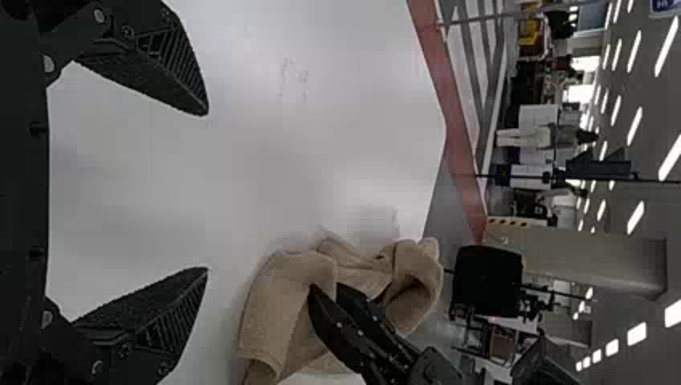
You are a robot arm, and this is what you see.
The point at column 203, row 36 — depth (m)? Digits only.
0.26
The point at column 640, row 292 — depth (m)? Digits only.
4.85
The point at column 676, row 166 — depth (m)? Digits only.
4.95
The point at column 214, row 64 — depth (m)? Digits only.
0.27
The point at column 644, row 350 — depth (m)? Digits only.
4.76
